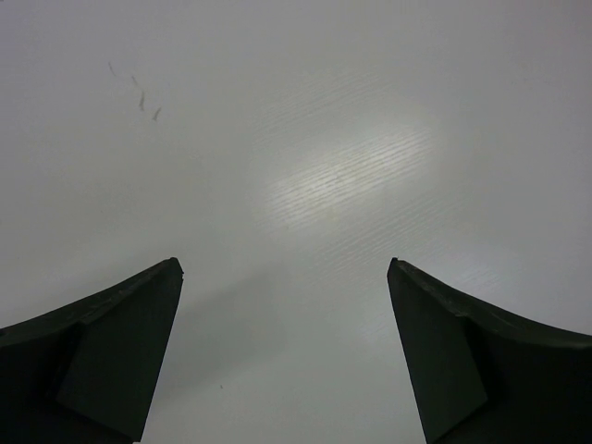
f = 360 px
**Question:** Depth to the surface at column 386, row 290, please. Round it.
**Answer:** In this image, the depth of the surface at column 386, row 290 is roughly 36 centimetres.

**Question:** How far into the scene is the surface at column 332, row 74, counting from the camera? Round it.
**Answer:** Relative to the camera, the surface at column 332, row 74 sits at a depth of 36 centimetres.

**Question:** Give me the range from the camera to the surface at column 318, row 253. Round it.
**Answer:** The distance from the camera to the surface at column 318, row 253 is 35 centimetres.

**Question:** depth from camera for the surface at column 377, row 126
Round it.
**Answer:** In camera coordinates, the surface at column 377, row 126 has a depth of 37 centimetres.

